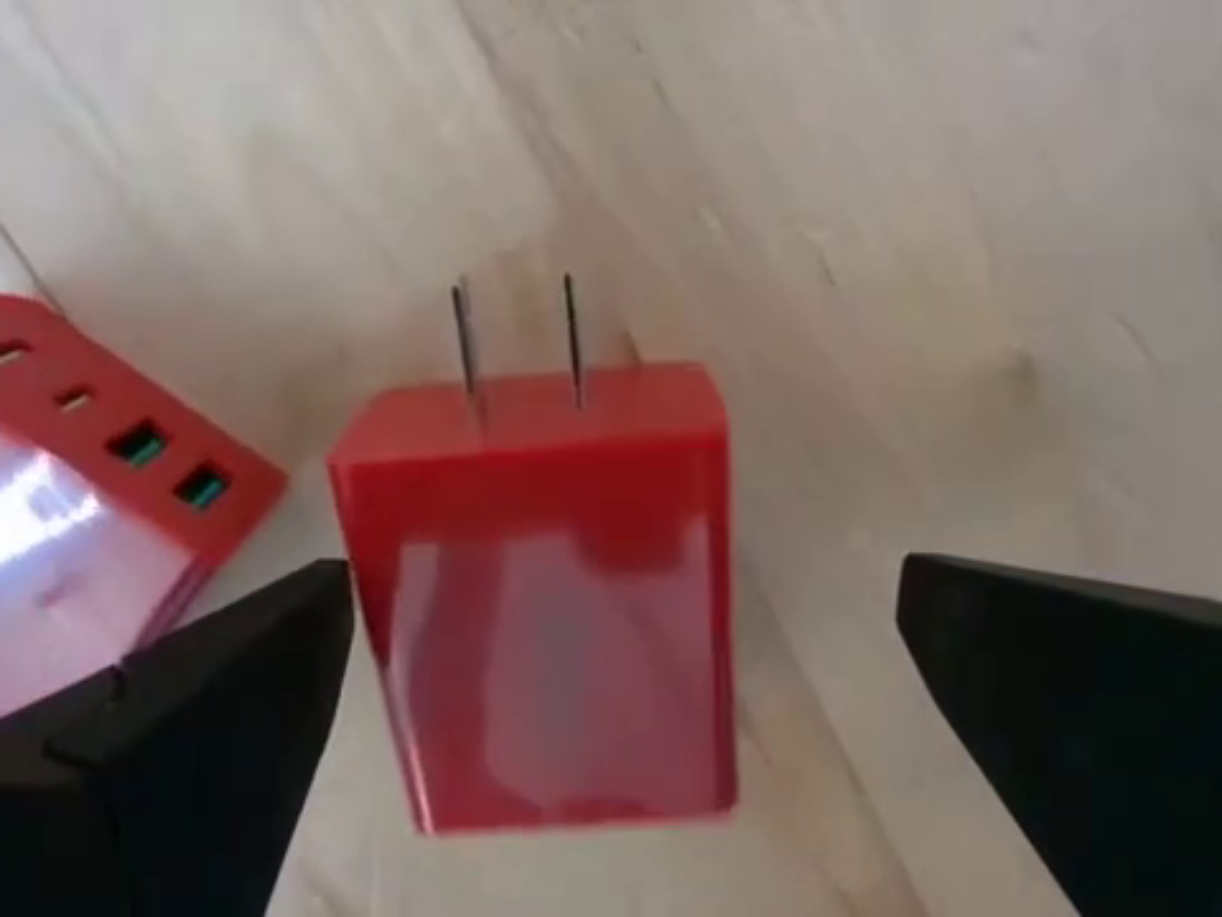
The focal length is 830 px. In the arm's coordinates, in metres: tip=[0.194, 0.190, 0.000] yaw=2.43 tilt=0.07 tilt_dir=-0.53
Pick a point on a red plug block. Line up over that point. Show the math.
Red plug block: at (540, 587)
Going straight down, the gripper lands at: (639, 597)
Error right in the image ≈ -0.012 m
Error up in the image ≈ 0.008 m
Image right, in the arm's axes = (cos(yaw), sin(yaw)) = (cos(2.43), sin(2.43)) = (-0.757, 0.653)
Image up, in the arm's axes = (-sin(yaw), cos(yaw)) = (-0.653, -0.757)
Move = error right · image right + error up · image up = -0.012 · (-0.757, 0.653) + 0.008 · (-0.653, -0.757) = (0.004, -0.014) m
Target = tip + move = (0.194, 0.190) + (0.004, -0.014) = (0.198, 0.176) m
Distance to move = √(0.004² + (-0.014)²) = 0.015 m
Lined up to begin with (within 0.02 m)? 0.015 < 0.02, so yes
